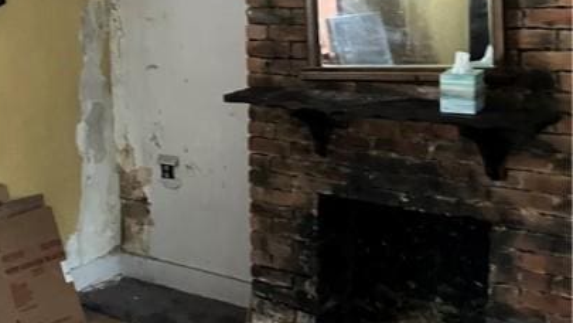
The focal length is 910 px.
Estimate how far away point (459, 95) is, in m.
2.537
